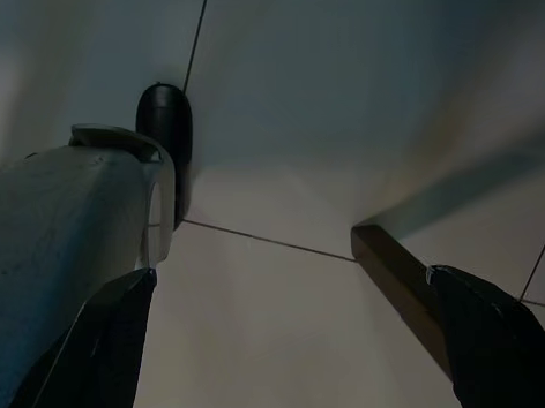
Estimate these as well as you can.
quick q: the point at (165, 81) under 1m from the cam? Yes.
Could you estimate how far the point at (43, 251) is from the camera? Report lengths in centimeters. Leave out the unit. 11.8
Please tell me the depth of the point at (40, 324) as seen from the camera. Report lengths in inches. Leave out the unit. 4.0
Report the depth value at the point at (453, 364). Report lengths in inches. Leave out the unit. 3.9
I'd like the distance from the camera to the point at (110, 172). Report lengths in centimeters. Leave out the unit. 17.7
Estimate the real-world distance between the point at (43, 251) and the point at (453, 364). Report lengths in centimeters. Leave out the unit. 10.1
